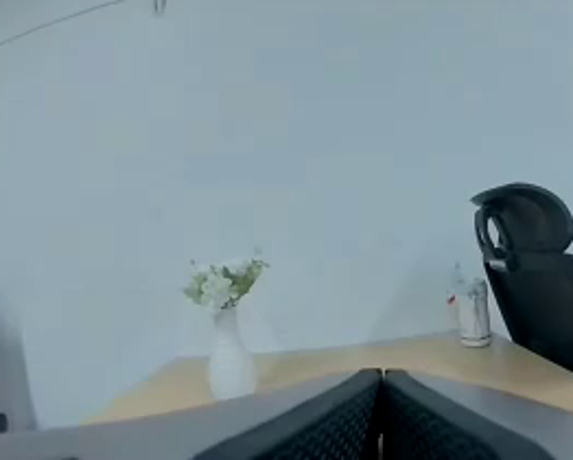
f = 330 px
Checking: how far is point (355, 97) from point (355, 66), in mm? 118
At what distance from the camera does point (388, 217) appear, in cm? 99.0
